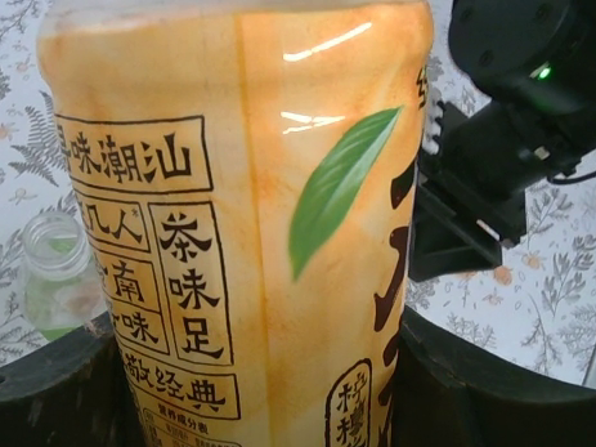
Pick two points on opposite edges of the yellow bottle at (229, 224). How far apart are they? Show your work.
Physical span ~ 5.1 cm
Opposite edges: (85, 224), (411, 224)
Span in pixels = 411 - 85 = 326 px
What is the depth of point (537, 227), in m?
0.498
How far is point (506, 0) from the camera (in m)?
0.218
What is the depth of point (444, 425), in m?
0.075
